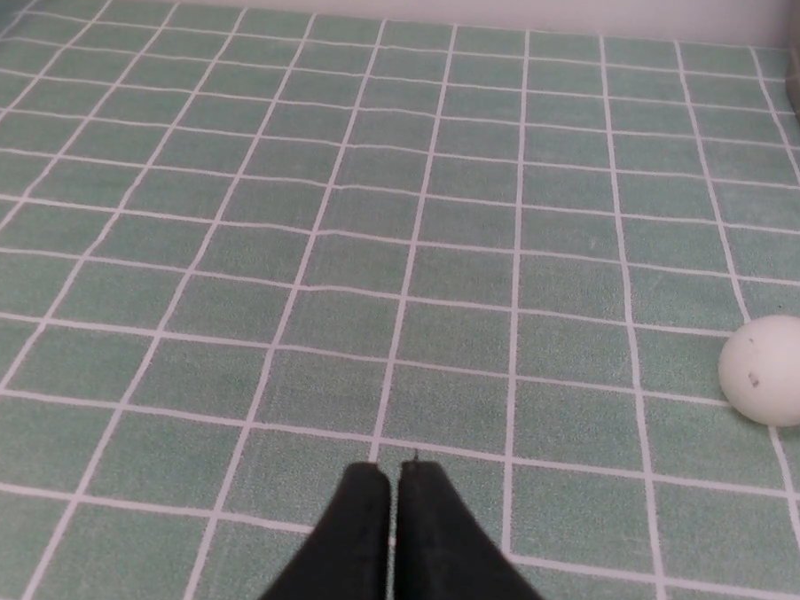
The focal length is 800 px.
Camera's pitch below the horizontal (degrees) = 43
